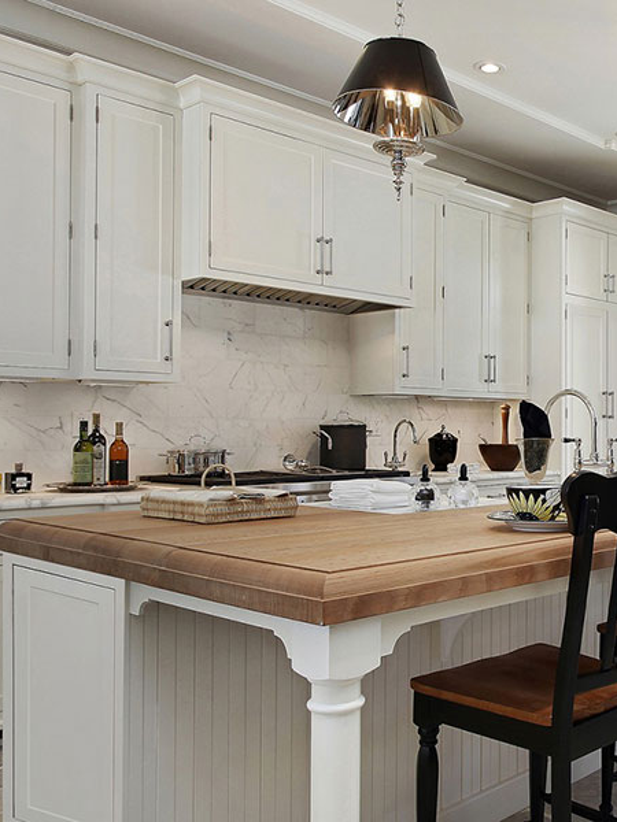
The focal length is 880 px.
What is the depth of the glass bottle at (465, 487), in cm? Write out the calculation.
Opposite edges: (463, 463), (463, 507)
Real size ≈ 13.6 cm
Apparent size = 507 - 463 = 44 px
Distance = focal length * real size / apparent size = 880 * 13.6 / 44 = 272.0 cm
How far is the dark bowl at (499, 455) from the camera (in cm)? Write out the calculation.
Opposite edges: (480, 454), (521, 454)
Real size ≈ 25.0 cm
Apparent size = 521 - 480 = 41 px
Distance = focal length * real size / apparent size = 880 * 25.0 / 41 = 536.6 cm
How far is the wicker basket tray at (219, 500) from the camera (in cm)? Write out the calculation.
Opposite edges: (139, 508), (296, 496)
Real size ≈ 38.8 cm
Apparent size = sqrt((296 - 139)^2 + (508 - 496)^2) = 157 px
Distance = focal length * real size / apparent size = 880 * 38.8 / 157 = 217.5 cm
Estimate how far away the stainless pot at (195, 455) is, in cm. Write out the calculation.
Opposite edges: (167, 473), (226, 449)
Real size ≈ 29.9 cm
Apparent size = sqrt((226 - 167)^2 + (473 - 449)^2) = 64 px
Distance = focal length * real size / apparent size = 880 * 29.9 / 64 = 411.1 cm
